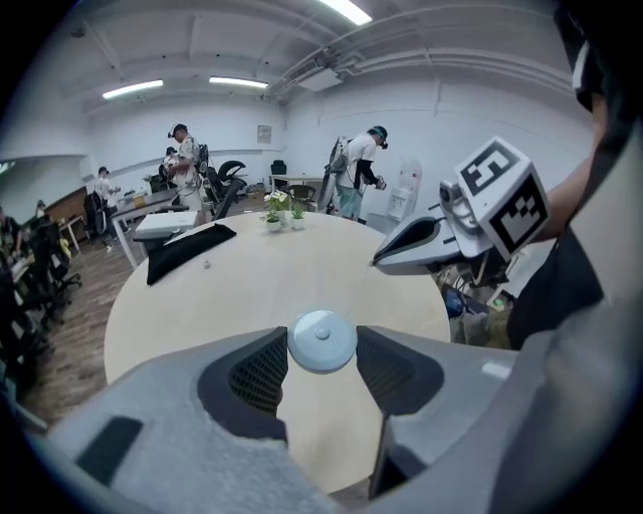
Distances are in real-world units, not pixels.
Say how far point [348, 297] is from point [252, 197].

About 4.79 m.

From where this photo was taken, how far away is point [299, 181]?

About 3.07 m.

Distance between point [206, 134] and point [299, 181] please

About 3.10 m.

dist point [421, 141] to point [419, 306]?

About 2.66 m.

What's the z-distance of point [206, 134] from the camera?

About 2.83 m.

